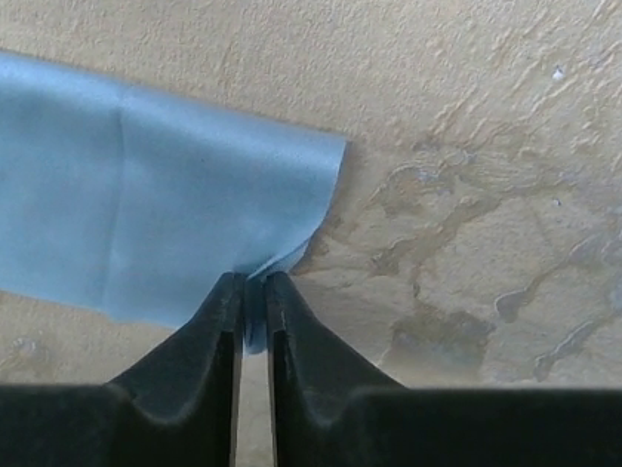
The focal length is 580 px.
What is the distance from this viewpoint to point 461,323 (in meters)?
0.154

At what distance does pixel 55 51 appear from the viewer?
0.131 m

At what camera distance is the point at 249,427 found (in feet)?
0.569

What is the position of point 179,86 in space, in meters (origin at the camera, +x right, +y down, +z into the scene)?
(-0.031, -0.034, 0.132)

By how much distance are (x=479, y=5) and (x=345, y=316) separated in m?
0.081

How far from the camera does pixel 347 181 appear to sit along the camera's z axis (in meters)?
0.140

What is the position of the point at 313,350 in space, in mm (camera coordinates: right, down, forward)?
(0, 19, 94)

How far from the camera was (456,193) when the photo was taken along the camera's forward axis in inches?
5.48

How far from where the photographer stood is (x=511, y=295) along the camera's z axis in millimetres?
149

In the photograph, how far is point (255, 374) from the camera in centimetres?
16.5

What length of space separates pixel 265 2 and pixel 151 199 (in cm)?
5.4

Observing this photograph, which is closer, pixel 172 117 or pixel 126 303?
pixel 172 117

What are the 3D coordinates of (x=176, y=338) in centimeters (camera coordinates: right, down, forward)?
(-2.3, 1.8, 9.8)

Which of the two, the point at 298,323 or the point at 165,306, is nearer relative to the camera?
the point at 298,323

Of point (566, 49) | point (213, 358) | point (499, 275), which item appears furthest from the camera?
point (499, 275)

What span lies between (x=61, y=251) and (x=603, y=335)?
141mm

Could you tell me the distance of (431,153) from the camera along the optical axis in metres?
0.136

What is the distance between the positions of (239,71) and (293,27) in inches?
0.62

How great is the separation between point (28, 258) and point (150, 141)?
5.1cm

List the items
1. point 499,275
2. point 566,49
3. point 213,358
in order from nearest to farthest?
point 213,358
point 566,49
point 499,275

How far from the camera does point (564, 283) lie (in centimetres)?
14.7

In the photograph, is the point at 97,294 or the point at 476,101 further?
the point at 97,294

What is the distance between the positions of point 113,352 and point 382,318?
78mm
